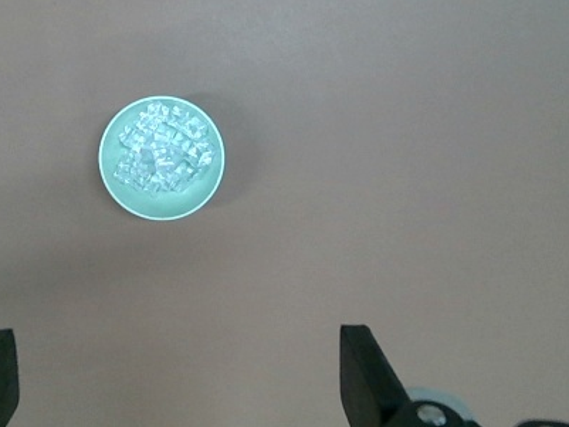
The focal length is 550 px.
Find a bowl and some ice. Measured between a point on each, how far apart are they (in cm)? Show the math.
Bowl: at (115, 189), depth ≈ 60.4 cm
Ice: at (163, 152), depth ≈ 61.4 cm
Offset across the image ≈ 6.6 cm
Depth offset = 61.4 − 60.4 = 1.0 cm
Straight-line distance = √(offset across the image² + depth offset²) = √(6.6² + 1.0²) = 6.7 cm
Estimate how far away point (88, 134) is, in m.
0.638
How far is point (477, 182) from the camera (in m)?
0.654
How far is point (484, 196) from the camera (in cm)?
65.6
